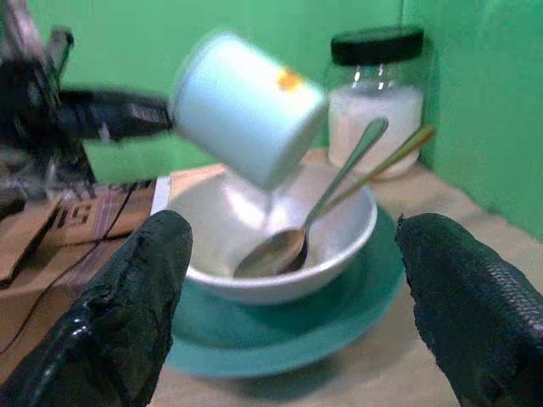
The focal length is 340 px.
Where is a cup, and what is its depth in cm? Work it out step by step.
Position in the image: (242, 106)
Opposite edges: (183, 70), (307, 148)
Span in pixels = √((307 - 183)² + (148 - 70)²) = 146 px
Physical span ≈ 9.2 cm
Depth = focal length · physical span / span in pixels = 340 · 9.2 / 146 = 21.4 cm
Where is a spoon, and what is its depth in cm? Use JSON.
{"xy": [282, 254], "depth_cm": 24.6}
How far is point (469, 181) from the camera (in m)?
0.333
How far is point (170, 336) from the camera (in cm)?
7.9
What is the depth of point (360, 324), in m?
0.197
